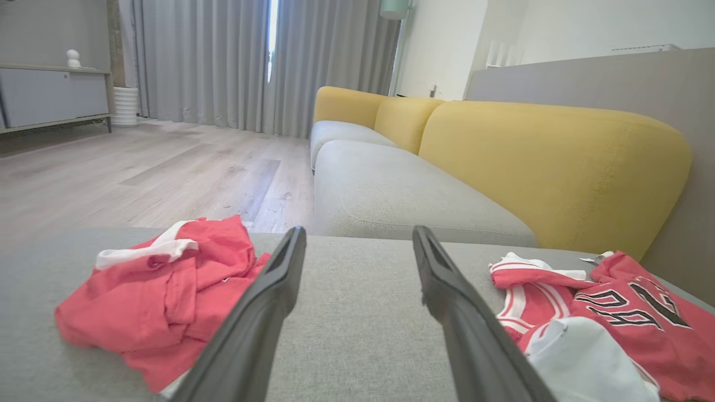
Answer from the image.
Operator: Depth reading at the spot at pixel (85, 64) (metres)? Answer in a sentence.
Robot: Looking through the camera, the spot at pixel (85, 64) is about 2.2 m away.
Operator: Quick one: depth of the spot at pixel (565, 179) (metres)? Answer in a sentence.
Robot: Along the camera's viewing axis, the spot at pixel (565, 179) is 0.7 m out.
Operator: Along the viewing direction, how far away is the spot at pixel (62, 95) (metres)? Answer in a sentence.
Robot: The spot at pixel (62, 95) has a depth from the camera of 1.7 m.
